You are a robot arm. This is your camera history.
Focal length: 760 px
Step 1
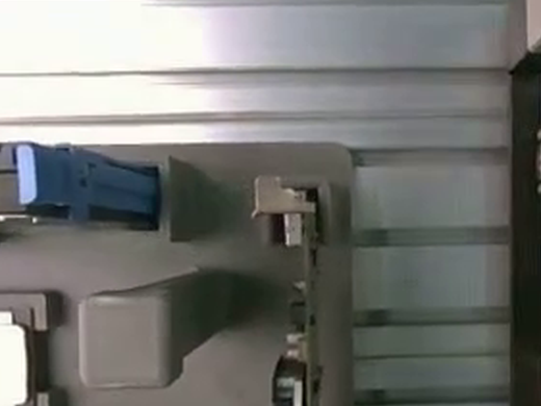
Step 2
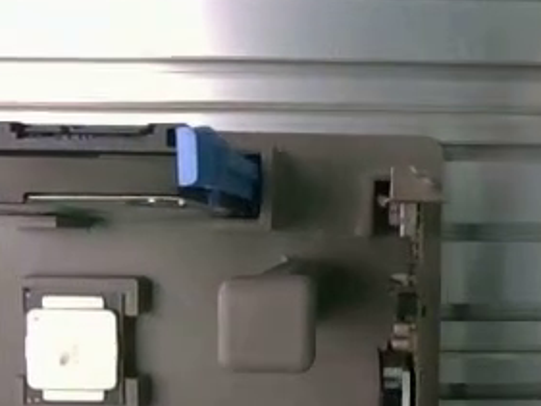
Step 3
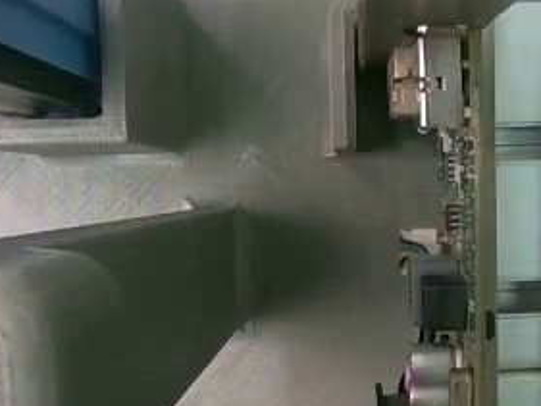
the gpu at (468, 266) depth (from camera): 0.12 meters
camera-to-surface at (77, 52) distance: 0.15 meters
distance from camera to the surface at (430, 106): 0.11 meters
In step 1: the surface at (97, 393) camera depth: 0.38 meters
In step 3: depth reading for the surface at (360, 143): 0.16 meters
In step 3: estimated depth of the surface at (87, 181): 0.20 meters
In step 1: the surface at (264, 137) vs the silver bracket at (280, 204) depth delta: 0.13 meters
